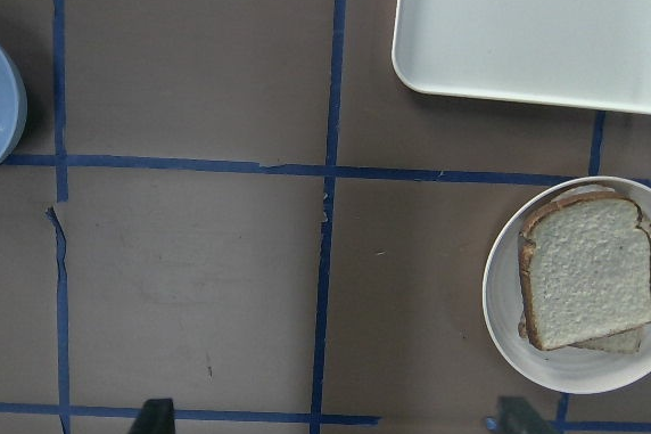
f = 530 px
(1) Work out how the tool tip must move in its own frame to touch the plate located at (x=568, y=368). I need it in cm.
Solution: Right by 25.1 centimeters, down by 12.0 centimeters and forward by 33.3 centimeters
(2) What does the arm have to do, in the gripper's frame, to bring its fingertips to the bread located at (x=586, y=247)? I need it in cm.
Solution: Right by 23.8 centimeters, up by 0.3 centimeters and forward by 29.3 centimeters
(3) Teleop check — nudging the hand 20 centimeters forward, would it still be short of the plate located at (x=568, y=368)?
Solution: Yes
